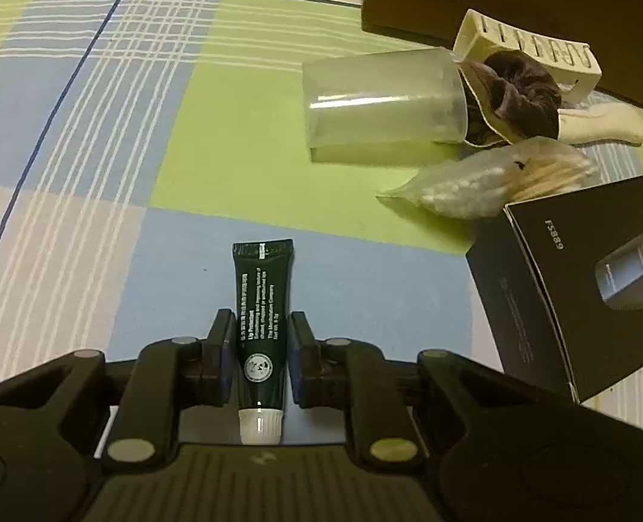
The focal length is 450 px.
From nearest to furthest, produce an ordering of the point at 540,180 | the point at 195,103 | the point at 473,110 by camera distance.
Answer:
the point at 540,180
the point at 473,110
the point at 195,103

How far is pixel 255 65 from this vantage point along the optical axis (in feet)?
0.715

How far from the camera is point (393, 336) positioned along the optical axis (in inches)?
6.80

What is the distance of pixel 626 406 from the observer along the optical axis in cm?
17.1

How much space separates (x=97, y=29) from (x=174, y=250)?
158mm

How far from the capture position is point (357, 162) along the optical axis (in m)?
0.201

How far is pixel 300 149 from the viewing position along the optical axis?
0.200 m

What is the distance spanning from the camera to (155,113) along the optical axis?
0.199m

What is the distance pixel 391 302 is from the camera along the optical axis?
6.99 inches

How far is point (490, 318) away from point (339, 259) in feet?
0.223

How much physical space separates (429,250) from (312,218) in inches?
2.02

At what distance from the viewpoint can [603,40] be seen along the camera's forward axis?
0.690ft

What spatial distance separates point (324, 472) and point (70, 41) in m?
0.265

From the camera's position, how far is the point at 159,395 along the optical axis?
0.254 ft

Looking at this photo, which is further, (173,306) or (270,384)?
(173,306)

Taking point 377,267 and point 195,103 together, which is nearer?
point 377,267

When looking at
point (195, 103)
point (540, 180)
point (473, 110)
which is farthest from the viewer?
point (195, 103)

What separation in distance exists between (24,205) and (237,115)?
11.0cm

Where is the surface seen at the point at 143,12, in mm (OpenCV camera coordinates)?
(-105, -150, 227)

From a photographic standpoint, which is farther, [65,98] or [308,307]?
[65,98]

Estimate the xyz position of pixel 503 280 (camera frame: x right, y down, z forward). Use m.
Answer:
(0.069, 0.008, 0.161)

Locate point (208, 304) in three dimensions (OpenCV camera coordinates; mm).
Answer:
(-43, 17, 168)

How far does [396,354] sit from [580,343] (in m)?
0.070
